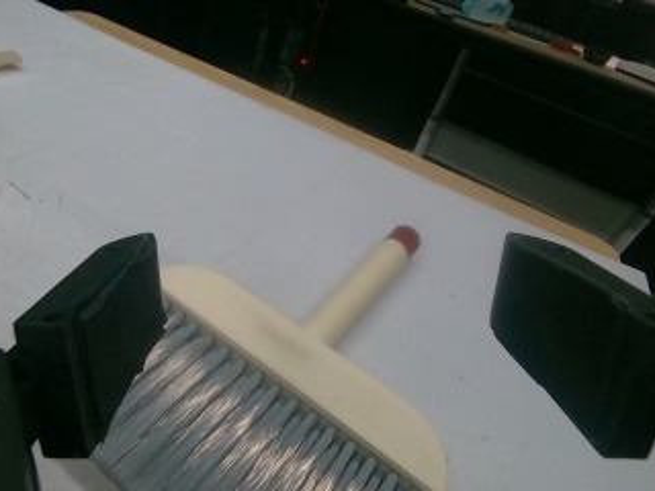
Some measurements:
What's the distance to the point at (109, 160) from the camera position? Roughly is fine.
13 inches
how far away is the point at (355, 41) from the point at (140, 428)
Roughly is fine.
75 inches
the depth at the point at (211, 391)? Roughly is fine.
8 inches
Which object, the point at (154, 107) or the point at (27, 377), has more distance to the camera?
The point at (154, 107)
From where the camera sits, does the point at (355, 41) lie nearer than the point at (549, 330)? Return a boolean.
False
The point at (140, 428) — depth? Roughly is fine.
7 inches
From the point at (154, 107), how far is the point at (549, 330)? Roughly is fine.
16 inches
